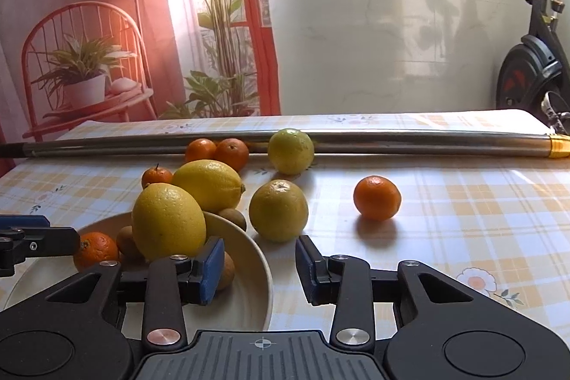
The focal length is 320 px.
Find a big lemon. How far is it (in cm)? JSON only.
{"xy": [212, 182], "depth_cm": 26.1}
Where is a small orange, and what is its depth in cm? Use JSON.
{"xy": [375, 196], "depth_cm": 24.2}
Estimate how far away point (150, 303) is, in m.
0.070
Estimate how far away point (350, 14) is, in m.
1.237
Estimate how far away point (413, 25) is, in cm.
118.6
